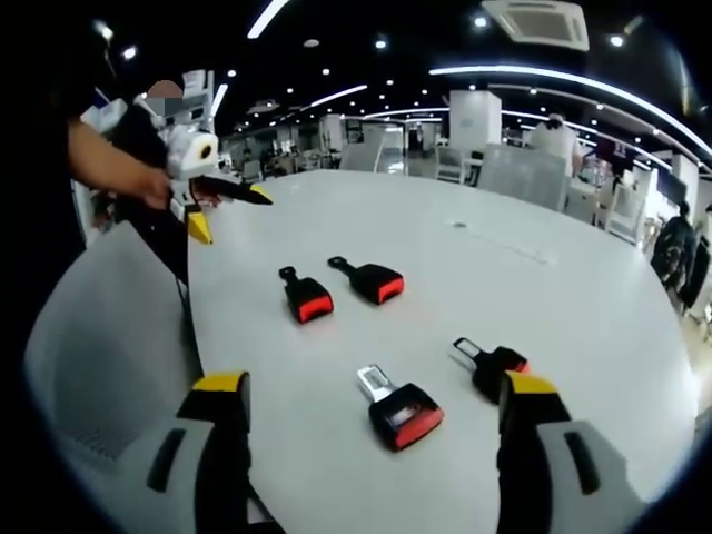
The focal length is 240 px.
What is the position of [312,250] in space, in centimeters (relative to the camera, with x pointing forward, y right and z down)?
(47.7, -10.4, -4.6)

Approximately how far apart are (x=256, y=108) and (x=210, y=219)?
5939 mm

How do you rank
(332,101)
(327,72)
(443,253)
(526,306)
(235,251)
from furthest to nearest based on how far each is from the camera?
(332,101) > (327,72) > (235,251) > (443,253) > (526,306)

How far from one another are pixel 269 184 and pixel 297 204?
0.777 m

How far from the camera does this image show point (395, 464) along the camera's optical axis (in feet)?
0.467

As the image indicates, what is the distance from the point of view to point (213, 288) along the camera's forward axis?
37.0 centimetres

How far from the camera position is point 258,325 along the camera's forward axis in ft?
0.953

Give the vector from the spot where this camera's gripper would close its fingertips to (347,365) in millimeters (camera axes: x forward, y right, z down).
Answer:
(111, -20, 37)

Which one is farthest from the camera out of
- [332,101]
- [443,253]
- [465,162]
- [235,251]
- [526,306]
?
[332,101]

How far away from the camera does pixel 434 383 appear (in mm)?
210

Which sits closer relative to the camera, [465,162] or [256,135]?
[465,162]

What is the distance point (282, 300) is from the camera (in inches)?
13.23

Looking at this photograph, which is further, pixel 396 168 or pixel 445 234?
pixel 396 168

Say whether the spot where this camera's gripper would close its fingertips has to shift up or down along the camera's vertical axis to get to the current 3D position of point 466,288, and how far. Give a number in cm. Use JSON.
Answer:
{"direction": "up", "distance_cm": 3.7}

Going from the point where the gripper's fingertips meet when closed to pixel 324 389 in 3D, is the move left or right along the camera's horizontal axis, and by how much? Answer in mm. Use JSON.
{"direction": "left", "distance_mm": 42}

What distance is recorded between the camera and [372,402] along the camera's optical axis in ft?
0.647

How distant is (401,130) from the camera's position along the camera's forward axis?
17.581 feet

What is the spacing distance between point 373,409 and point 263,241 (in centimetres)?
48.7

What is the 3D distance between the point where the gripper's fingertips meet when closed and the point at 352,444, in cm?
9.1

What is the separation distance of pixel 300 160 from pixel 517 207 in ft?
18.226

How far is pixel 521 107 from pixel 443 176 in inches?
150.31

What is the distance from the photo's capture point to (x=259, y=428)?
16.7 cm

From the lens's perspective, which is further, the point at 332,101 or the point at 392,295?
the point at 332,101

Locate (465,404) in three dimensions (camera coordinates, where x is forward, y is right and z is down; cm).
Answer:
(18.4, 9.8, 12.6)

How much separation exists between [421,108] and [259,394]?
6.723 metres

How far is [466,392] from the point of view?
0.195m

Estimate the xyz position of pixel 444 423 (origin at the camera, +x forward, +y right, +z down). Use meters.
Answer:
(0.171, 0.073, 0.135)
